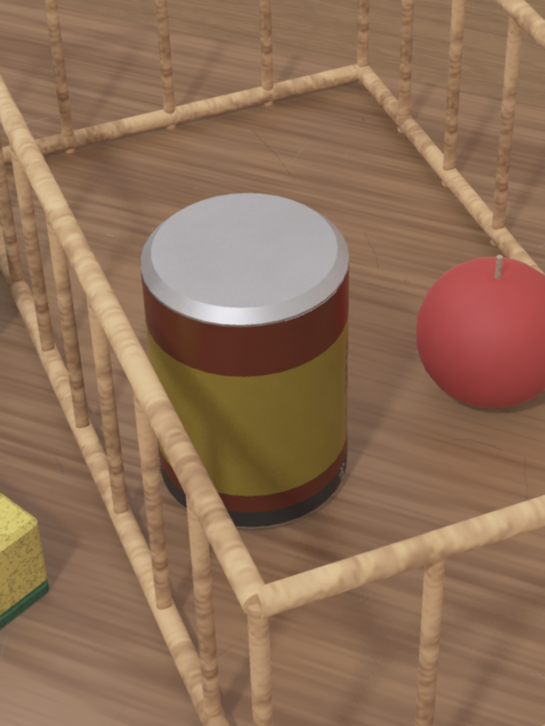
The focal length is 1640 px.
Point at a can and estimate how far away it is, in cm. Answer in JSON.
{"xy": [253, 350], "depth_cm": 56.1}
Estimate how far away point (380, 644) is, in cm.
58.4
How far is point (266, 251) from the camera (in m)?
0.576
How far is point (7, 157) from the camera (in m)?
0.804
